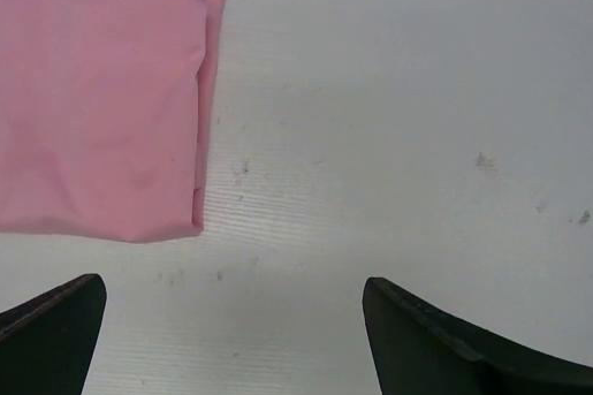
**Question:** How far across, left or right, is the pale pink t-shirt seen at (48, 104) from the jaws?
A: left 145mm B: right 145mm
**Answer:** A: left 145mm

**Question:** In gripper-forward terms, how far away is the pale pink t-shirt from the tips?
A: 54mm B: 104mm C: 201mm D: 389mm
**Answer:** C: 201mm

